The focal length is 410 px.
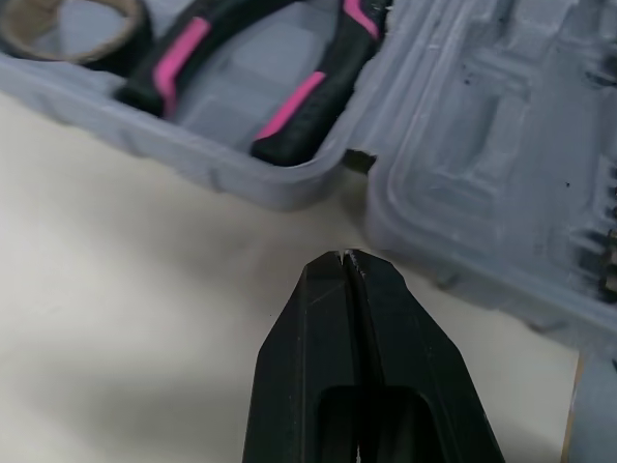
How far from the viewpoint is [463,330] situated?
10.3 cm

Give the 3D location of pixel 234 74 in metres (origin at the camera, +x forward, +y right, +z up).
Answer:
(0.128, -0.023, 0.050)

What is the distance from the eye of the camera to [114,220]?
0.353 feet

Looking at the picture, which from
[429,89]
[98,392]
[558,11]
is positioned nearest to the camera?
[98,392]

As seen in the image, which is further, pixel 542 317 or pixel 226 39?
pixel 226 39

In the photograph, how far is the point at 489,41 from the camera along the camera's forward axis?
0.14m

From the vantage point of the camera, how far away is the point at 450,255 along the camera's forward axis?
0.09 m

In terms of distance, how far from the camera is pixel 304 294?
7.7cm

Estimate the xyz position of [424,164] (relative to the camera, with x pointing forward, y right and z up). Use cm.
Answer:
(11.4, 3.2, 1.9)

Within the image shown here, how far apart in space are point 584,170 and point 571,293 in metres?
0.06

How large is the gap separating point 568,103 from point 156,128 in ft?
0.43

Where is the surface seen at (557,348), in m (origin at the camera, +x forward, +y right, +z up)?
(0.104, 0.064, -0.030)

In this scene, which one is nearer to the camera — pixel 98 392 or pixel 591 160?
pixel 98 392

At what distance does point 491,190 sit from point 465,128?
21 mm

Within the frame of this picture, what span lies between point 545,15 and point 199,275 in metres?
0.14

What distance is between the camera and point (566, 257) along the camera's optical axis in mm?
112

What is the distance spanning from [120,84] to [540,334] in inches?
5.11

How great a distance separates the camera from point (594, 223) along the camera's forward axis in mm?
117

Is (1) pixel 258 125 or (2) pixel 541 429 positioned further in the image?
(1) pixel 258 125

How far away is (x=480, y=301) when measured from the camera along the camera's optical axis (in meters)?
0.10

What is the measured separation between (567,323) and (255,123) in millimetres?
96

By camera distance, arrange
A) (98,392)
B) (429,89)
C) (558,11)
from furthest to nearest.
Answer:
(558,11) > (429,89) > (98,392)

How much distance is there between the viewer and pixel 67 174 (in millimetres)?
111
